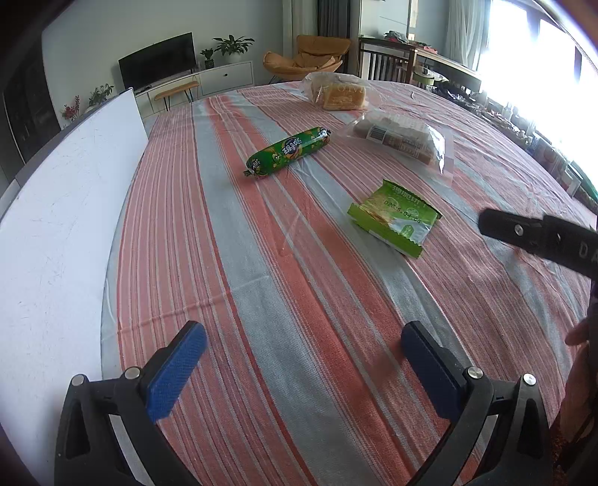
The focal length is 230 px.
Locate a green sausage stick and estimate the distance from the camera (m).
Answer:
[288,152], 0.183 m

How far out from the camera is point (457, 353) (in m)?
0.099

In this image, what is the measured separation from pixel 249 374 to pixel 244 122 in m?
0.305

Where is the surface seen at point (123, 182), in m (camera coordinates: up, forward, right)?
(0.080, 0.182, -0.192)

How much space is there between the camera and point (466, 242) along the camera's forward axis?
14.5 cm

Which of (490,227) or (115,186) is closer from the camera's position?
(490,227)

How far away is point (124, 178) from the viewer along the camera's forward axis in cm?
18.4

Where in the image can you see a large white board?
(56, 224)

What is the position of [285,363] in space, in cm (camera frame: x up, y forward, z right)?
(-5.1, 10.2, -0.8)

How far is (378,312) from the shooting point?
4.62 inches

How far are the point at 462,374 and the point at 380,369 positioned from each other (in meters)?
0.045

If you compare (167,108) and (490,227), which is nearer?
(490,227)

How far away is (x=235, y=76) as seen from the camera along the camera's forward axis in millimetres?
1902

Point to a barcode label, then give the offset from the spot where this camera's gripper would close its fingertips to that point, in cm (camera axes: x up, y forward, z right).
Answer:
(400, 140), offset (16.0, 7.8, 10.6)

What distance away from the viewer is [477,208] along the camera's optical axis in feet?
0.563

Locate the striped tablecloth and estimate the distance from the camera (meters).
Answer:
[299,299], 0.123 meters

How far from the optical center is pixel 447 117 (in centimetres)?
35.1

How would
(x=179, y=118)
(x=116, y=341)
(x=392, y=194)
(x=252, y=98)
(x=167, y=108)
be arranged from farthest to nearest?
(x=167, y=108) > (x=252, y=98) > (x=179, y=118) > (x=392, y=194) > (x=116, y=341)

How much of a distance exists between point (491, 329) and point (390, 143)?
7.94 inches

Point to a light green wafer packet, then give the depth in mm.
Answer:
(394, 218), 146 mm

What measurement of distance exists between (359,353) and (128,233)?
0.195 metres

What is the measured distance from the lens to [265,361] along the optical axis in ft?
0.337
